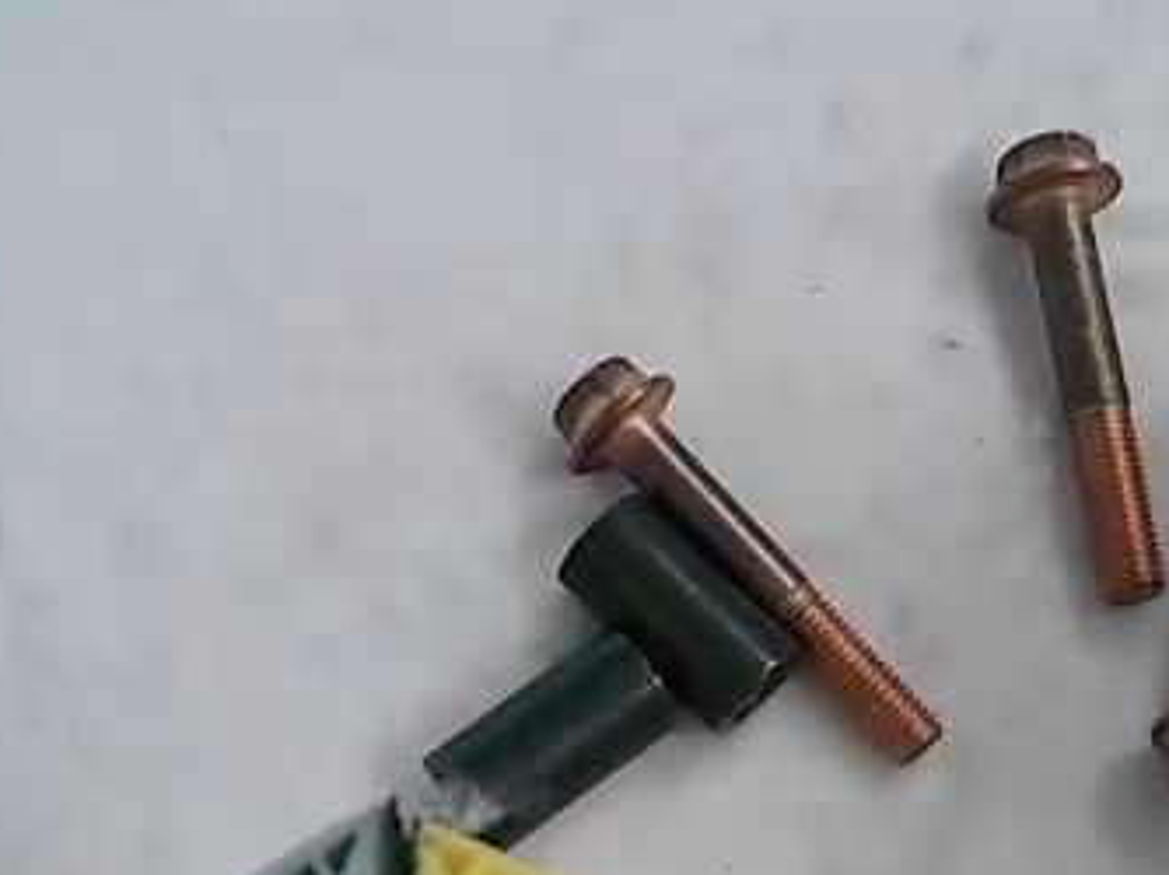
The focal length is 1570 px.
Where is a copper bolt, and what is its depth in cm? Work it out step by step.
Location: (614, 428)
Edge pixels: (579, 379), (935, 736)
Span in pixels = sqrt((935 - 579)^2 + (736 - 379)^2) = 504 px
Physical span: about 7.8 cm
Depth = focal length * physical span / span in pixels = 1570 * 7.8 / 504 = 24.3 cm
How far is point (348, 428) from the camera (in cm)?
26.6
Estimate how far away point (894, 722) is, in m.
0.235
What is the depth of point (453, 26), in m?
0.285
